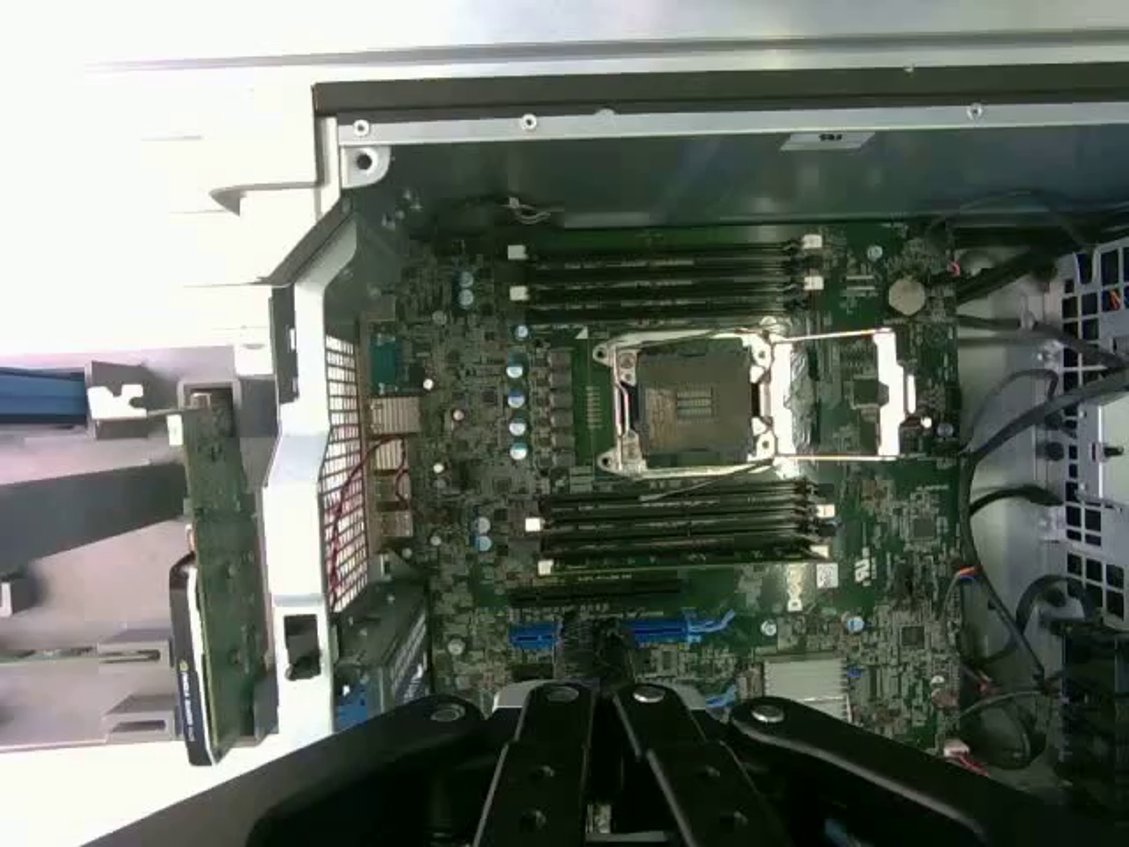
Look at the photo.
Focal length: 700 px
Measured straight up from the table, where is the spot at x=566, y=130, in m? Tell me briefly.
Relative to the table, the height of the spot at x=566, y=130 is 0.161 metres.
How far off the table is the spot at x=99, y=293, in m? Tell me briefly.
Relative to the table, the height of the spot at x=99, y=293 is 0.000 metres.
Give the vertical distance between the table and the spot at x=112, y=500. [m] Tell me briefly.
Measured up from the table, the spot at x=112, y=500 is at 0.057 metres.
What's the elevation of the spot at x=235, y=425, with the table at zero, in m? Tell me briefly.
Relative to the table, the height of the spot at x=235, y=425 is 0.038 metres.
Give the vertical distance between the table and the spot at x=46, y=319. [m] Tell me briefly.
The spot at x=46, y=319 is 0.000 metres above the table.
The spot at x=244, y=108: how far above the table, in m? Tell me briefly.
The spot at x=244, y=108 is 0.165 metres above the table.
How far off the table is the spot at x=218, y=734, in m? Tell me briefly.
Relative to the table, the height of the spot at x=218, y=734 is 0.068 metres.
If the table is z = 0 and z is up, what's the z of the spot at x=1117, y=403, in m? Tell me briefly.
Measured up from the table, the spot at x=1117, y=403 is at 0.087 metres.
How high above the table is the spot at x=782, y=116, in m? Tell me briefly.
Relative to the table, the height of the spot at x=782, y=116 is 0.162 metres.
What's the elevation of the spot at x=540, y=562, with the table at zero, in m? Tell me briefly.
The spot at x=540, y=562 is 0.026 metres above the table.
